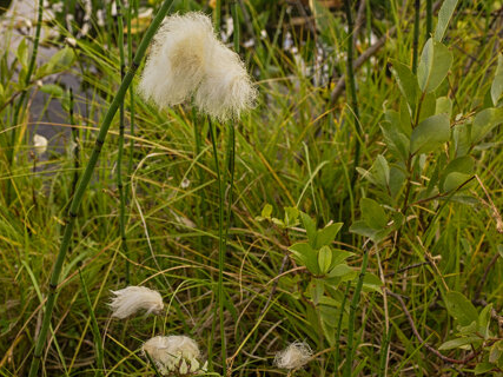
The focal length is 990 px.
Prompt: Can I get the width of the cottongrass at <196, 70>? (in cm)
Response: To fit around the cottongrass at <196, 70>, the fingers should spread 6.6 cm.

Prompt: Let me know the depth of the green stem at <121, 92>. (in cm)
Response: The distance between the lens and the green stem at <121, 92> is 51.6 cm.

Prompt: The green stem at <121, 92> and the cottongrass at <196, 70>: distance? (in cm)
Response: The 3D distance between the green stem at <121, 92> and the cottongrass at <196, 70> comes to 5.4 cm.

